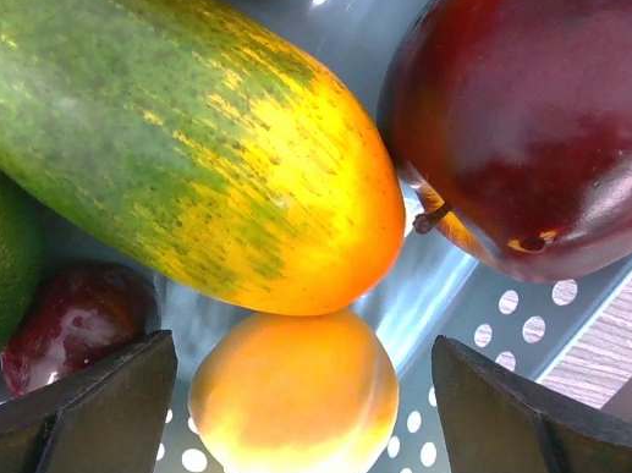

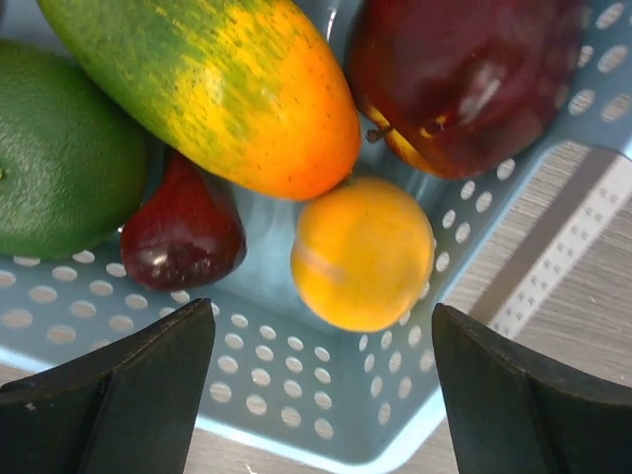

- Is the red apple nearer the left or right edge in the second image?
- Right.
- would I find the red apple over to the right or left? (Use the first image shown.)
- Left.
